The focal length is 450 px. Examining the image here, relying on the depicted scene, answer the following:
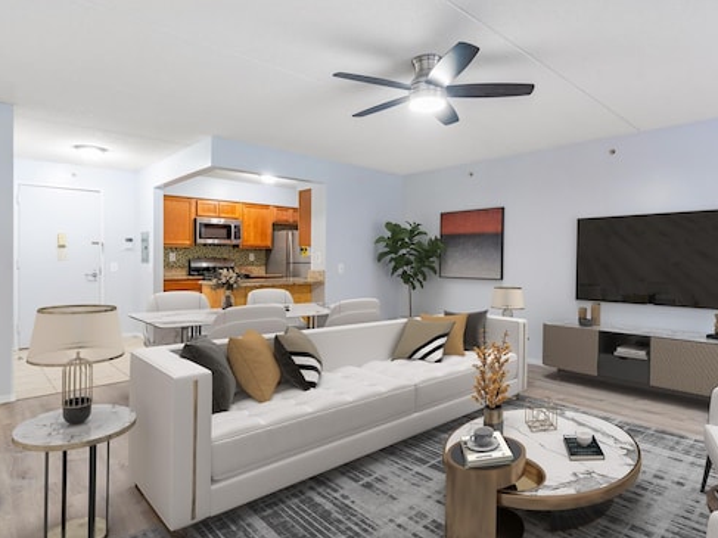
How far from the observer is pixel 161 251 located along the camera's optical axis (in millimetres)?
6387

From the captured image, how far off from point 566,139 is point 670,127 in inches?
36.3

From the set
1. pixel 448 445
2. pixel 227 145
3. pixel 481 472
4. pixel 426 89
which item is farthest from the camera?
pixel 227 145

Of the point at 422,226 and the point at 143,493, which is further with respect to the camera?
the point at 422,226

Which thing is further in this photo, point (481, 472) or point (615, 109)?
point (615, 109)

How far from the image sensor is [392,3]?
2.30 metres

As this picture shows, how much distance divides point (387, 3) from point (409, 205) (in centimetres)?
471

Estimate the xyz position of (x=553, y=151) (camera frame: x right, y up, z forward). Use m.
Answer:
(2.26, 1.37, 5.22)

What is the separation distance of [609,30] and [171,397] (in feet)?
9.88

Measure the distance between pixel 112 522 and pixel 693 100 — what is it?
4.92 metres

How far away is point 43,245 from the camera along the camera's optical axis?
243 inches

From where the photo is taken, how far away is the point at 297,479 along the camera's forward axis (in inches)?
96.8

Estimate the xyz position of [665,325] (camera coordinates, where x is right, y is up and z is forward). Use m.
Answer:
(3.03, -0.55, 4.44)

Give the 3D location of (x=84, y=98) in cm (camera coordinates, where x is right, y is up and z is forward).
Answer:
(-225, 141, 374)

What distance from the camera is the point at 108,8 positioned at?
2.39m

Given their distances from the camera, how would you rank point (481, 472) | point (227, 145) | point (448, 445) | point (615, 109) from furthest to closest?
1. point (227, 145)
2. point (615, 109)
3. point (448, 445)
4. point (481, 472)

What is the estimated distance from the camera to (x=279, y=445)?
7.80 feet

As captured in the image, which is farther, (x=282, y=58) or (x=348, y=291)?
(x=348, y=291)

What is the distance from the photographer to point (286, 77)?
10.8 ft

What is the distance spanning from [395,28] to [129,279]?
230 inches

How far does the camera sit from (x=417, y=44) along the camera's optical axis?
8.97 feet

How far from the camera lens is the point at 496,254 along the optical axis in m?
5.78

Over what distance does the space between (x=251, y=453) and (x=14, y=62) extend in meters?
3.04
